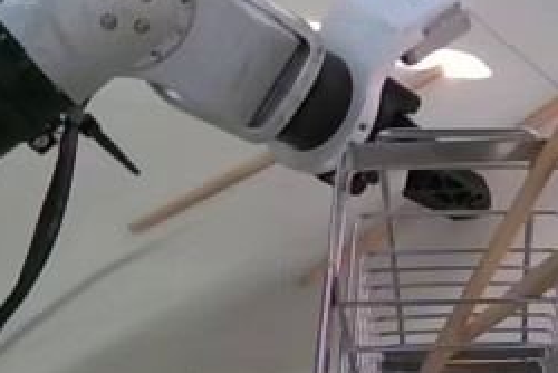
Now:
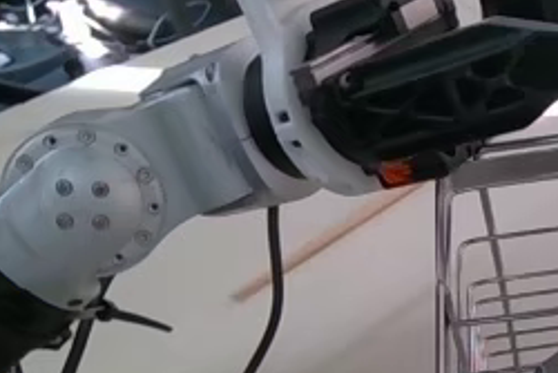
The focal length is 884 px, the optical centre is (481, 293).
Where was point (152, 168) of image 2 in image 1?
moved
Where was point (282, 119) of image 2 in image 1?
moved
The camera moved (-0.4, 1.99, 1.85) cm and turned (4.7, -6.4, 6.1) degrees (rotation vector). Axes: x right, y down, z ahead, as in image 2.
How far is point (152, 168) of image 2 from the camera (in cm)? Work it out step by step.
Match in image 1: it moved, so can't triangulate
Depth by eye ≈ 30.5 cm
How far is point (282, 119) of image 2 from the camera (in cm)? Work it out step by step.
Match in image 1: it moved, so can't triangulate
Depth by eye ≈ 27.6 cm
